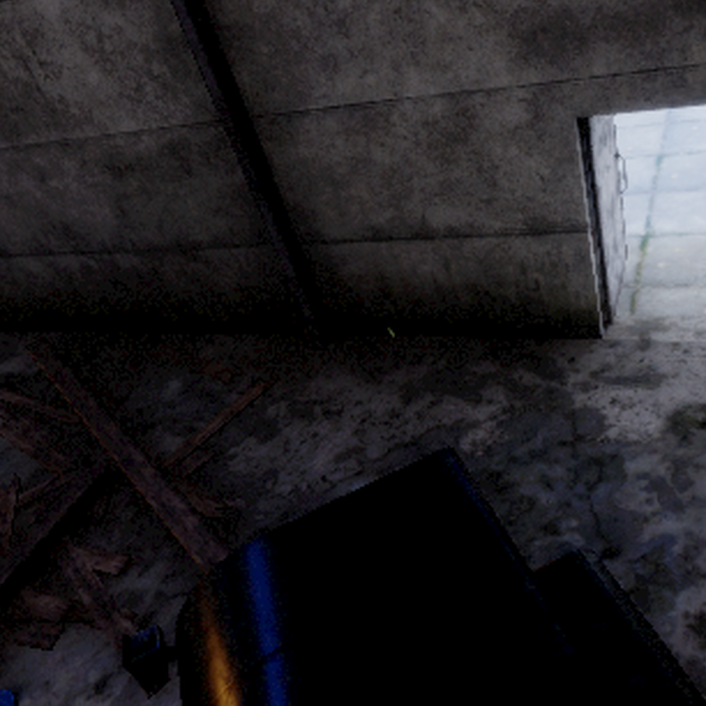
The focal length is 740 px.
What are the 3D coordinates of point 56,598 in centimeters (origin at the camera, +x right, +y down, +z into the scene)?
(-230, 195, 624)

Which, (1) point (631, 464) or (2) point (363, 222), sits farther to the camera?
(2) point (363, 222)

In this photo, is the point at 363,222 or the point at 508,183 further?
the point at 363,222

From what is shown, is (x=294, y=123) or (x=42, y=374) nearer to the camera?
(x=294, y=123)

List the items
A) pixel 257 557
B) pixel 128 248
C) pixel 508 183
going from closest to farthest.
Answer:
pixel 257 557 < pixel 508 183 < pixel 128 248

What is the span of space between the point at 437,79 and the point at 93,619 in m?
4.97

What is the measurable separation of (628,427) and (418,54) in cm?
342

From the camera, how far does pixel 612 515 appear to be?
5236mm

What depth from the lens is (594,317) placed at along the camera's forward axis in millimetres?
6613

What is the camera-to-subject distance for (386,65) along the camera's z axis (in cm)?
584

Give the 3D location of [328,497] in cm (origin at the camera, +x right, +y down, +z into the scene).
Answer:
(-16, 121, 629)

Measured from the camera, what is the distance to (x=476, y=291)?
697cm

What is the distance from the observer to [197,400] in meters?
7.99

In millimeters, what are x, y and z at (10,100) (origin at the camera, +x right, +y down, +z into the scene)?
(-3348, -2527, 7728)

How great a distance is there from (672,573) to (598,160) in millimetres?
3380

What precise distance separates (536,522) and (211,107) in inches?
180

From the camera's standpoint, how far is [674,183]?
28.5ft

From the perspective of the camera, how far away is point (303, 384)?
301 inches

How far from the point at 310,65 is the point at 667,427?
415cm

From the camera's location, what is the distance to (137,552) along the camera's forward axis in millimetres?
6507

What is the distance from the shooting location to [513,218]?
20.6 feet

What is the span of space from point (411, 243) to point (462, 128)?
4.30ft

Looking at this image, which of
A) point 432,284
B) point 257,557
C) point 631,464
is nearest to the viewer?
point 257,557
